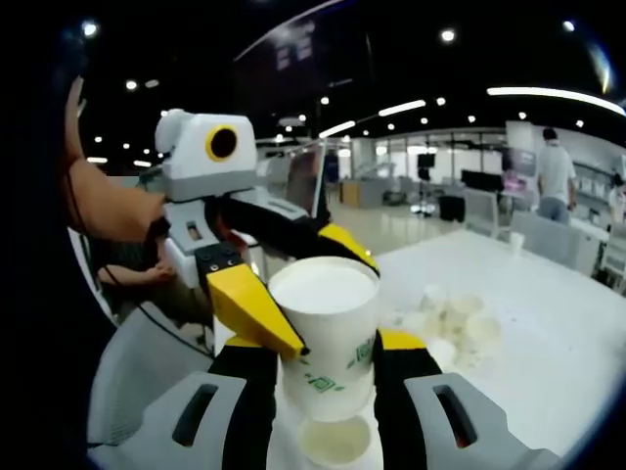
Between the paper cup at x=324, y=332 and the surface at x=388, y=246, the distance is 316 centimetres.
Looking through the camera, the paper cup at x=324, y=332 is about 8 centimetres away.
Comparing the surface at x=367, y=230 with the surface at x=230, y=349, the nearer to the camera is the surface at x=230, y=349.
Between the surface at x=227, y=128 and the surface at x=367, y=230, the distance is 374 centimetres.
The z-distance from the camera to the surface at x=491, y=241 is 78 centimetres.
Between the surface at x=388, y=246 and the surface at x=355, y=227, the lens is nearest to the surface at x=388, y=246.
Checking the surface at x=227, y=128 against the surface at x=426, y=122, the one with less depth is the surface at x=227, y=128.
